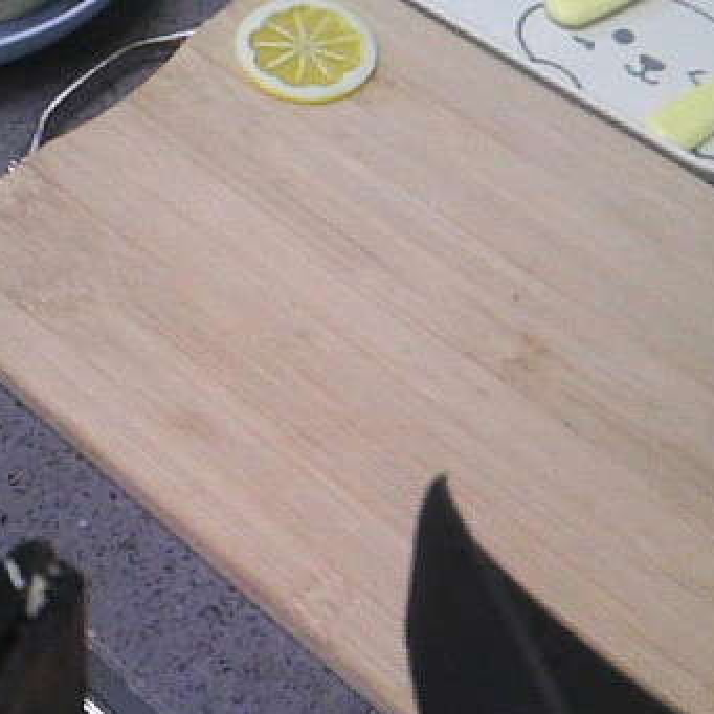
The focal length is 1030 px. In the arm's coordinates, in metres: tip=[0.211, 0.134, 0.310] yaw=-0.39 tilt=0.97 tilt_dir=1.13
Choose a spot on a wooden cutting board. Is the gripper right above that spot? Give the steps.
Wooden cutting board: at (289, 310)
Where the gripper would land: below the picture
Error right in the picture ≈ 0.030 m
Error up in the picture ≈ 0.168 m
Picture right, in the arm's axes = (cos(yaw), sin(yaw)) = (cos(-0.39), sin(-0.39)) = (0.925, -0.380)
Picture up, in the arm's axes = (-sin(yaw), cos(yaw)) = (0.380, 0.925)
Move = error right × picture right + error up × picture up = 0.030 × (0.925, -0.380) + 0.168 × (0.380, 0.925) = (0.092, 0.144) m
Goal = tip + move = (0.211, 0.134) + (0.092, 0.144) = (0.303, 0.278) m
Distance to move = √(0.092² + 0.144²) = 0.171 m
Lined up (within 0.02 m)? 0.171 ≥ 0.02, so no
